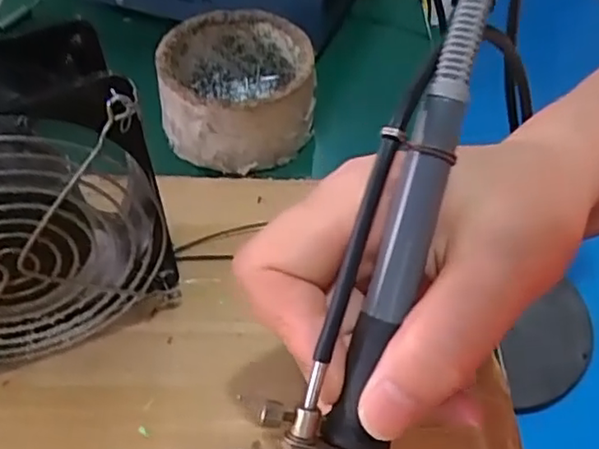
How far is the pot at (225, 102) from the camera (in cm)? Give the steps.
Endpoints: (234, 10), (234, 175)
Actual size ≈ 9.2 cm
Size in the image = 175 − 10 = 165 px
Focal length ≈ 630 px
Depth = focal length × actual size ÷ size in the image = 630 × 9.2 ÷ 165 = 35.1 cm
